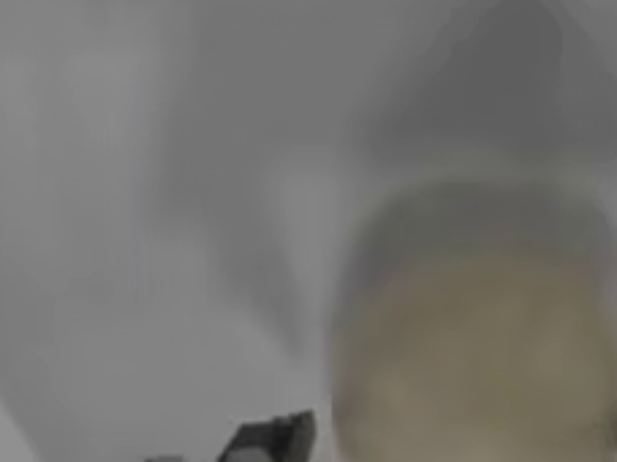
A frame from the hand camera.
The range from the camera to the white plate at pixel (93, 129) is 24.2 cm.
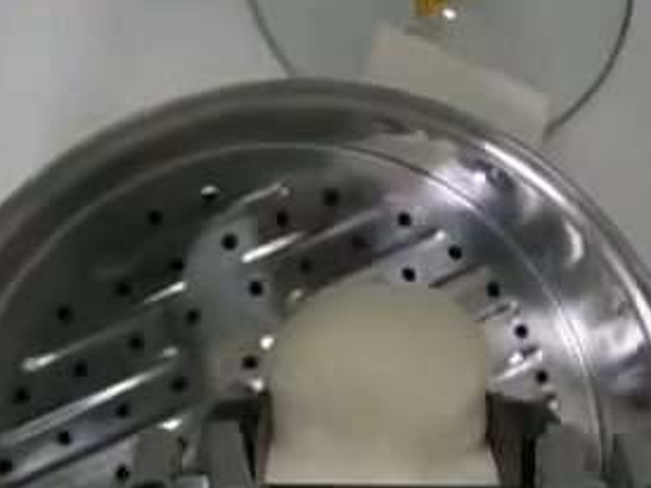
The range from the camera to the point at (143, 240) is 33.2 cm.
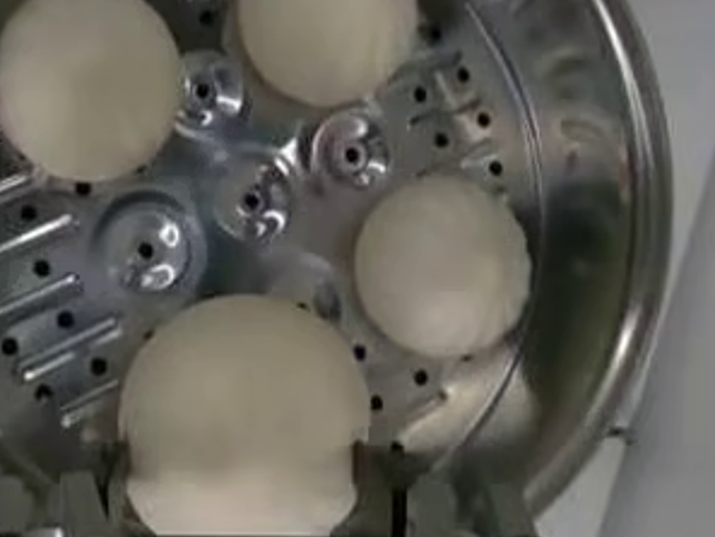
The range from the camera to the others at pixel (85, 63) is 27.6 cm.
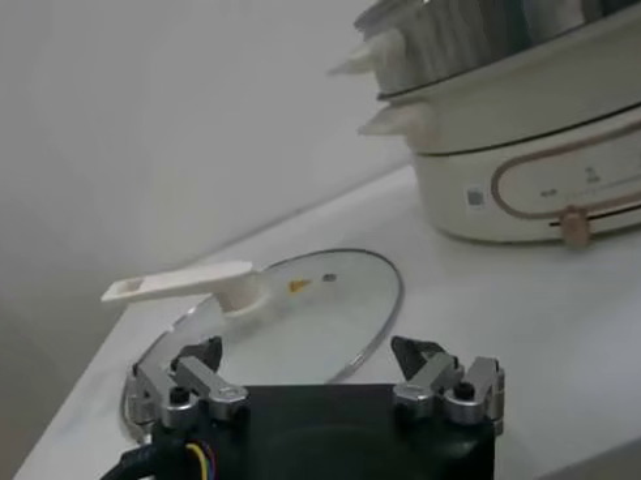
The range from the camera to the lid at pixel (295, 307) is 42.2 cm.
